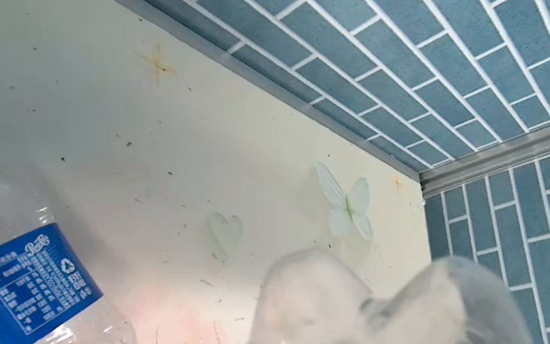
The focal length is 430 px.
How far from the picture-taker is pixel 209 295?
341 millimetres

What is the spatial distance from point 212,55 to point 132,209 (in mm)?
176

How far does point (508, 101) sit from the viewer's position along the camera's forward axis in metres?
0.54

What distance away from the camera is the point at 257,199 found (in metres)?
0.41

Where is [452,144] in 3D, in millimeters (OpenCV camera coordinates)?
(284, -39, 648)

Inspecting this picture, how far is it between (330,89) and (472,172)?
31.2cm

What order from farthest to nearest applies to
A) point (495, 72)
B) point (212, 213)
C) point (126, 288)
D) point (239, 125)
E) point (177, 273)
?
point (495, 72) → point (239, 125) → point (212, 213) → point (177, 273) → point (126, 288)

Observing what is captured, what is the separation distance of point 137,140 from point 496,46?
373 millimetres

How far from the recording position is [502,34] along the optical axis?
431 mm

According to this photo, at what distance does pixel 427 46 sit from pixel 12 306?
41.3 centimetres

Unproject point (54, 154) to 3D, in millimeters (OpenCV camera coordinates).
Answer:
(-133, -8, 301)

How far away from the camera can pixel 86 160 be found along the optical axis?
314 mm

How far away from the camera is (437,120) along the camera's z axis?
586 mm

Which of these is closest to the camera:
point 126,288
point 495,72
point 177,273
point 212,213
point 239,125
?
point 126,288

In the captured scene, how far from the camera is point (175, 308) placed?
12.58 inches

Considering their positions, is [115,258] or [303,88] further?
[303,88]

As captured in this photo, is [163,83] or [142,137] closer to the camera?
[142,137]

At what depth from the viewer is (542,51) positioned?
1.484 feet

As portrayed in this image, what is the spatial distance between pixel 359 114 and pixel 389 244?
0.551 ft

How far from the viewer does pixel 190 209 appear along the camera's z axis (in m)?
0.36

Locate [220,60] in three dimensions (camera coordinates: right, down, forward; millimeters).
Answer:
(-49, -98, 445)

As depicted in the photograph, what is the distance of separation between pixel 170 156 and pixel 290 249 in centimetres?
14.0

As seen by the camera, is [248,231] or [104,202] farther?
[248,231]
